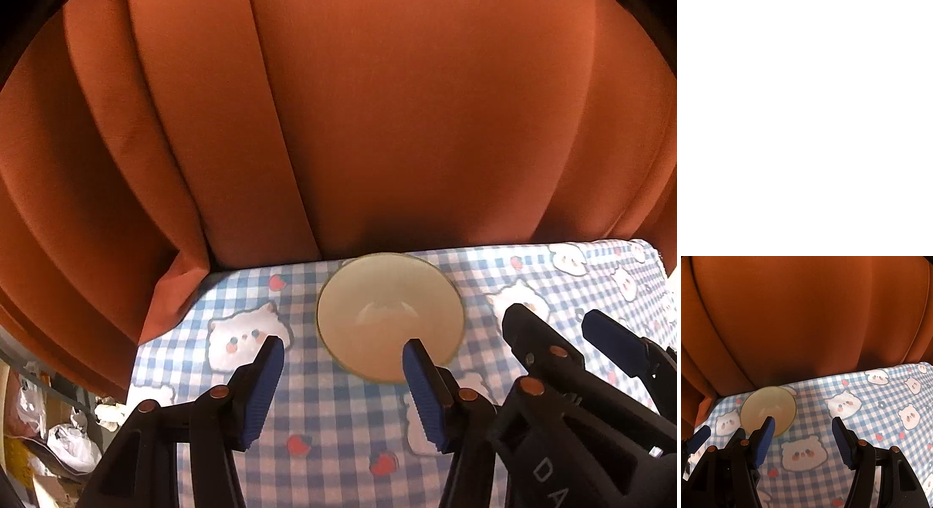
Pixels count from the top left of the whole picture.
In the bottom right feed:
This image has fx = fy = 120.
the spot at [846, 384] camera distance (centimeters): 35.6
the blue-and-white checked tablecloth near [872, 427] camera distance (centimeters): 25.6
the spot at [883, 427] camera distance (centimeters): 25.0
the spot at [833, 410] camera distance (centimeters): 29.9
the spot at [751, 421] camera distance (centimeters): 23.3
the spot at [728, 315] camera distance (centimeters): 17.0
